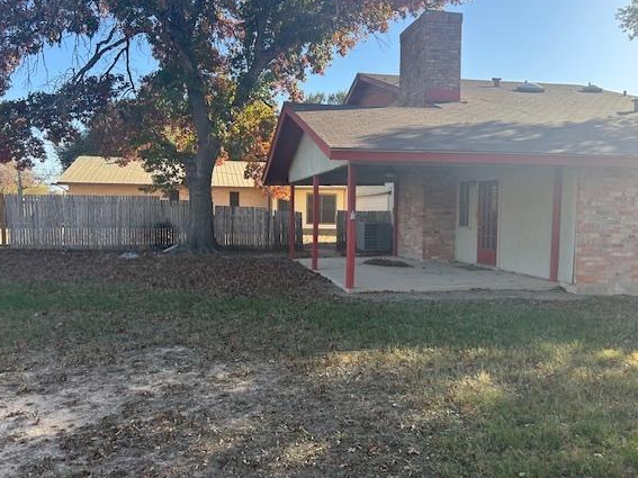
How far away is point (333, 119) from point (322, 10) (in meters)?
5.62

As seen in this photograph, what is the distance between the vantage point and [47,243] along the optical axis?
16.1m

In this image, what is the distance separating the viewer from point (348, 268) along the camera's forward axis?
8.64m

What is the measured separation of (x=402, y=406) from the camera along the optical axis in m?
3.92

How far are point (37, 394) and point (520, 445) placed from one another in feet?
11.8

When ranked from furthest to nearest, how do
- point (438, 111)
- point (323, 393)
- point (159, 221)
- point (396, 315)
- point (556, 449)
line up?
point (159, 221), point (438, 111), point (396, 315), point (323, 393), point (556, 449)

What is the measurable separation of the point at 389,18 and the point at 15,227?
41.9 ft

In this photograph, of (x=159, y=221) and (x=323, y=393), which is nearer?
(x=323, y=393)

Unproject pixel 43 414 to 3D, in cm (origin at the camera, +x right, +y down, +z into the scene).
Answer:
(-198, 126, 382)

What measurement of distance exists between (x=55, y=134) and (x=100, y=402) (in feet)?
41.9

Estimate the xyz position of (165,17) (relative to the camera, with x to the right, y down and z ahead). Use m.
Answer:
(-3.84, -5.56, 13.38)

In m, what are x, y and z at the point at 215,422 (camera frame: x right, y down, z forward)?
(-0.71, 1.26, 3.68)

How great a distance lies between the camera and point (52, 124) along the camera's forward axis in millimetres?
14473

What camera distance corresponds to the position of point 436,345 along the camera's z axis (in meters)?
5.52

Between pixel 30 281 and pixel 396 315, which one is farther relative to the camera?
pixel 30 281

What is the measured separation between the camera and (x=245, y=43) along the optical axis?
15209mm

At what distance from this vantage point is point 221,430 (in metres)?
3.54

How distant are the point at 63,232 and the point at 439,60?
11.8 m

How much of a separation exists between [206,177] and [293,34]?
4658mm

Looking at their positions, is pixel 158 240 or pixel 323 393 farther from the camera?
pixel 158 240

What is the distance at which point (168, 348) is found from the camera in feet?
18.2

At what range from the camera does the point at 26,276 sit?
10.4 meters

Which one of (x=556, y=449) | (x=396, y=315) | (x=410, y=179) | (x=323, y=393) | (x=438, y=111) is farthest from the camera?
(x=410, y=179)
